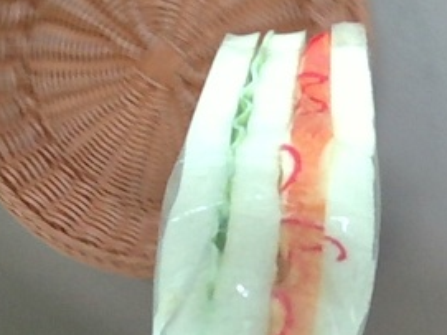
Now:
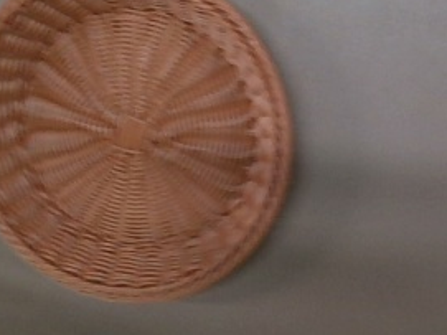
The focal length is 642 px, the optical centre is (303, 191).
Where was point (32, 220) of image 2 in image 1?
[4, 125]
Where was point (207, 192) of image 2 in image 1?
hidden
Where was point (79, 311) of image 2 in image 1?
[22, 254]
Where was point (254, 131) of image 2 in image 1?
hidden
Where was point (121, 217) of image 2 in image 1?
[113, 158]
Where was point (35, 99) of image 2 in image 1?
out of view
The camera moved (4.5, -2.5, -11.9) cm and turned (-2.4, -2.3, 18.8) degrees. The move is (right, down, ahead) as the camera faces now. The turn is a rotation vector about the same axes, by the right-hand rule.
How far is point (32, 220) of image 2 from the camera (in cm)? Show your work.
Match in image 1: (4, 125)
Lens distortion: small
Corrected for the turn = (4, 125) rotated by (2.4, 2.3, -18.8) degrees = (24, 194)
Shift in y = 194 - 220 = -26 px
Pixels from centre = 194 - 191 = 3 px
Depth = (focal length · move down - pixels from centre · move ahead) / shift = (642 · (-2.5) - 3 · (-11.9)) / (-26) = (-1605 - (-35.7)) / (-26) = -1569.3 / (-26) = 60.4 cm
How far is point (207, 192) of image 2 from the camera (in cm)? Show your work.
Match in image 1: hidden, so can't triangulate
Depth ≈ 58.8 cm
